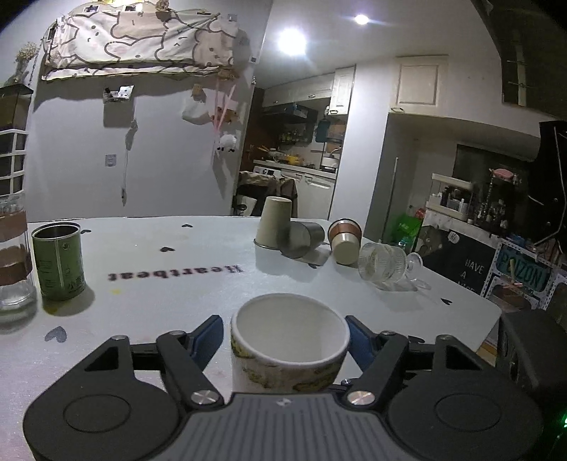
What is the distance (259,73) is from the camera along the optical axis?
96.56 inches

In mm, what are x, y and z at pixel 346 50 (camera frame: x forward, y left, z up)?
(1554, -494, 1632)

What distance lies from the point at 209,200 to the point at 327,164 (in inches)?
54.01

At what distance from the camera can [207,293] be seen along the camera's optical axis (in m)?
0.341

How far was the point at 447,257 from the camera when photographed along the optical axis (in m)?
1.449

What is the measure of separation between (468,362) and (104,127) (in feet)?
4.323

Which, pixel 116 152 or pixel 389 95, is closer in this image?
pixel 116 152

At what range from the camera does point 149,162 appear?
1054 millimetres

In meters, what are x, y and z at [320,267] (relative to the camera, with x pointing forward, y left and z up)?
(0.500, -0.072, -0.016)

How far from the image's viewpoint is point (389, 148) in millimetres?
1729

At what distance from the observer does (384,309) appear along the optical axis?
381mm

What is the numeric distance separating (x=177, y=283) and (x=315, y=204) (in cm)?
214.1

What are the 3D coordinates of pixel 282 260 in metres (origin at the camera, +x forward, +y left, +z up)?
(0.502, 0.000, -0.002)

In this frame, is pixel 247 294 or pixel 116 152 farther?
pixel 116 152

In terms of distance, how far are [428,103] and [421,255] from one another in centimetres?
103.0

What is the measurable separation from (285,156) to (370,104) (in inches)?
55.16

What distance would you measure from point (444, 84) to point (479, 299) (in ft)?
4.903

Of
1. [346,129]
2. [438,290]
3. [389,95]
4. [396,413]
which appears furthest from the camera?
[346,129]

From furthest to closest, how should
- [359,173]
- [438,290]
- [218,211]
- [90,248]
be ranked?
[359,173] → [218,211] → [438,290] → [90,248]

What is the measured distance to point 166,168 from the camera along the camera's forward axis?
1.108 metres

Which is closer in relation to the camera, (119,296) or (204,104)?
(119,296)

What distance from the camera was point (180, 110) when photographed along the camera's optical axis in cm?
102.2

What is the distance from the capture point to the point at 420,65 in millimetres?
1263
